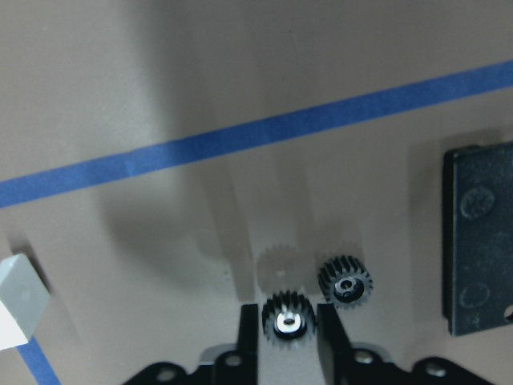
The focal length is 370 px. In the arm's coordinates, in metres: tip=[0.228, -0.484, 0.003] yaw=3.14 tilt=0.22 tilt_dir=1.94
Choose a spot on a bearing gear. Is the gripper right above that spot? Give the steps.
Bearing gear: pixel (286, 322)
Where the gripper would land: (287, 327)
Gap right in the picture ≈ -0.001 m
Gap up in the picture ≈ 0.002 m
Picture right, in the arm's axes = (cos(yaw), sin(yaw)) = (cos(3.14), sin(3.14)) = (-1.000, 0.002)
Picture up, in the arm's axes = (-sin(yaw), cos(yaw)) = (-0.002, -1.000)
Move = gap right · picture right + gap up · picture up = -0.001 · (-1.000, 0.002) + 0.002 · (-0.002, -1.000) = (0.001, -0.002) m
Goal = tip + move = (0.228, -0.484) + (0.001, -0.002) = (0.229, -0.486) m
Length of the move = √(0.001² + (-0.002)²) = 0.002 m
Lined up (within 0.02 m)? 0.002 < 0.02, so yes
